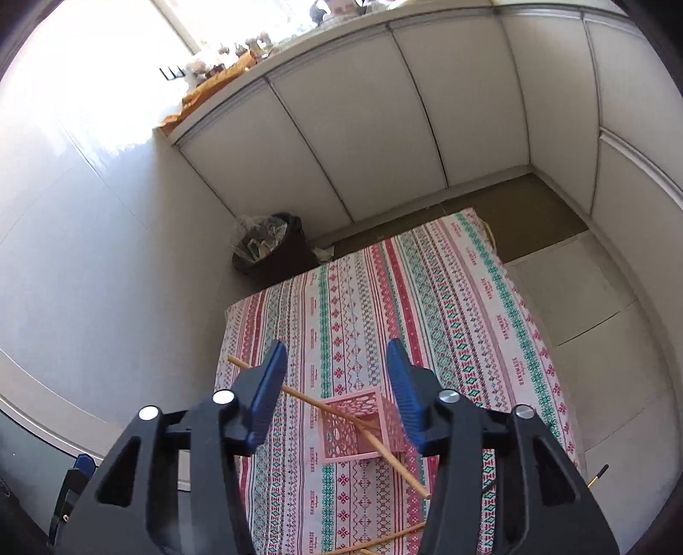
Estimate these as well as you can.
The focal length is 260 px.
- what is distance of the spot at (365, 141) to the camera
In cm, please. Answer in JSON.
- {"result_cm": 76.7}
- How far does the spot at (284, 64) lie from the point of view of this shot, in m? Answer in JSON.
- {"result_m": 0.560}
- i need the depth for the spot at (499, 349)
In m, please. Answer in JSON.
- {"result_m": 0.306}
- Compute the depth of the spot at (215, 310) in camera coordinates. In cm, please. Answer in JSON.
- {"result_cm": 73.3}
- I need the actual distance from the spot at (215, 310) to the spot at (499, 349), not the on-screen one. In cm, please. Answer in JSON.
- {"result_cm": 73.0}
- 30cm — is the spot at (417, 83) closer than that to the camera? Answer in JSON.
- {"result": false}
